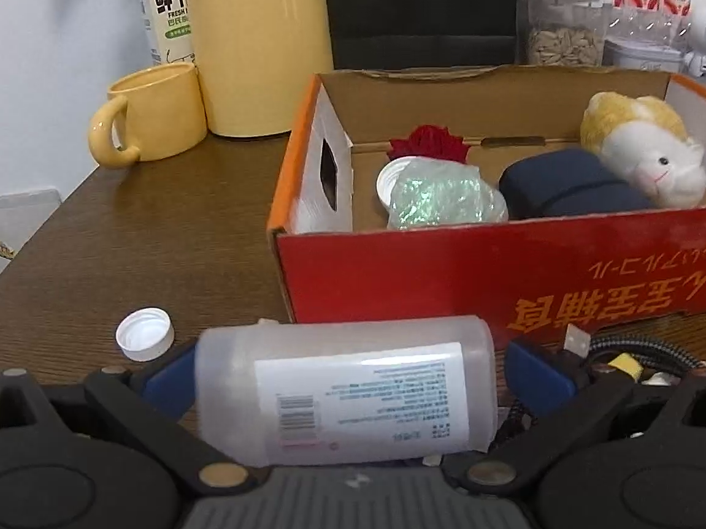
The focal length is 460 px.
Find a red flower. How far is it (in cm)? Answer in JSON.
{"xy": [430, 141], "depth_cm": 30.4}
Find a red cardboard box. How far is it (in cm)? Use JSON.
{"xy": [546, 273], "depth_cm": 16.1}
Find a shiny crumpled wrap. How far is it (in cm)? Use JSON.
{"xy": [442, 200], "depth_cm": 19.8}
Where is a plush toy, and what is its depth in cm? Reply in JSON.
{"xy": [644, 151], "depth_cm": 25.5}
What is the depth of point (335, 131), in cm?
32.8
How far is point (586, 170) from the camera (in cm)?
25.2
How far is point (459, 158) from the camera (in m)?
0.308
